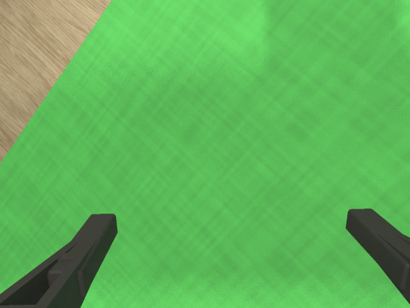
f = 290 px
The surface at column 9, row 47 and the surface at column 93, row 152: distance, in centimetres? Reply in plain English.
distance from the surface at column 9, row 47 to the surface at column 93, row 152 is roughly 113.7cm
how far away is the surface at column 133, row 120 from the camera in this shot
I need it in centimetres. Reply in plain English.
The distance from the camera to the surface at column 133, row 120 is 17.1cm.
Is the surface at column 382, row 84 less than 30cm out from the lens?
Yep
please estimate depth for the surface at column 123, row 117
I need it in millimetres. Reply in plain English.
Along the camera's viewing axis, the surface at column 123, row 117 is 173mm out.
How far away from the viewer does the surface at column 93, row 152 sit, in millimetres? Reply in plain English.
From the lens, the surface at column 93, row 152 is about 179mm away.
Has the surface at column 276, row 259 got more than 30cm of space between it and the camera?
Nope
